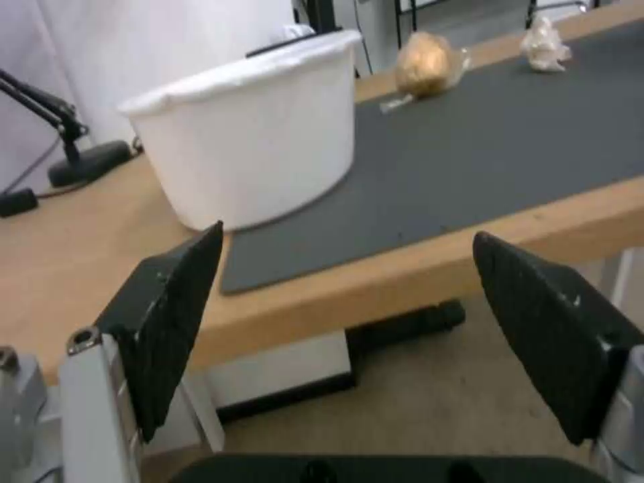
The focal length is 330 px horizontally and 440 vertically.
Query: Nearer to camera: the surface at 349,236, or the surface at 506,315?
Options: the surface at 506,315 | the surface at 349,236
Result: the surface at 506,315
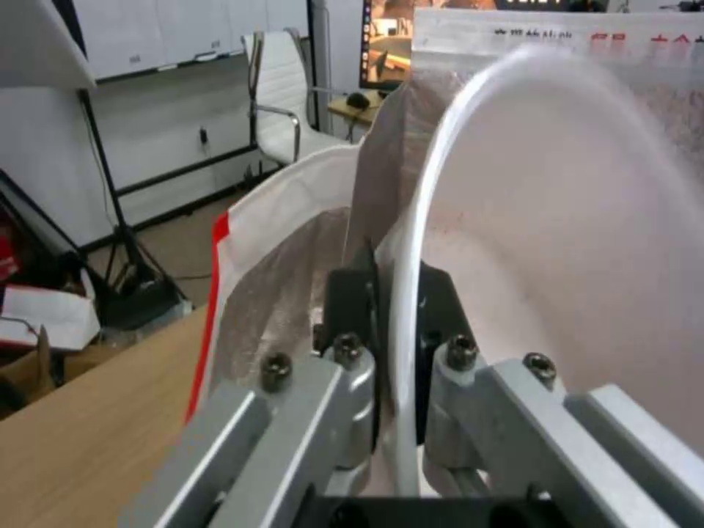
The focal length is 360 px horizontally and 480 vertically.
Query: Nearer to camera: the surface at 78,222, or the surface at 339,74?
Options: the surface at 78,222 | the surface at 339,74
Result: the surface at 78,222
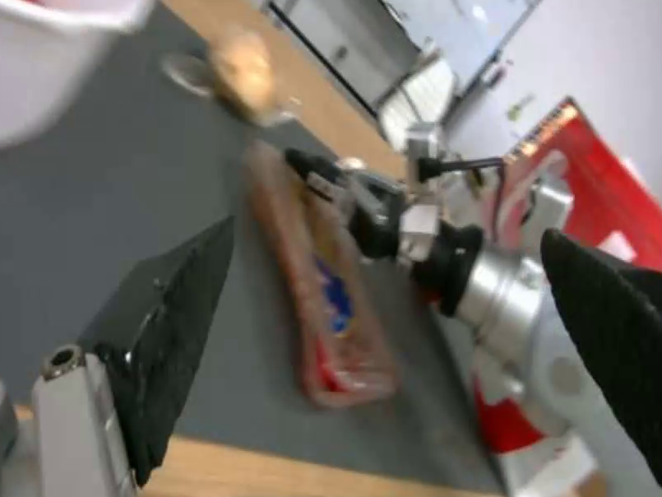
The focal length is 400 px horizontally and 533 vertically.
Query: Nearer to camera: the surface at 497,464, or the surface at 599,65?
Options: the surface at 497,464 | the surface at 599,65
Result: the surface at 497,464
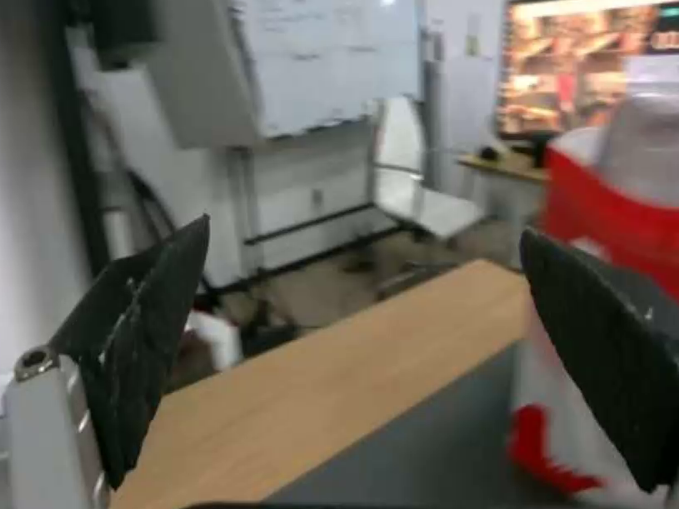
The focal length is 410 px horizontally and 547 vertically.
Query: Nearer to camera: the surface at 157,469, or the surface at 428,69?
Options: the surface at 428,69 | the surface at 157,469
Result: the surface at 157,469
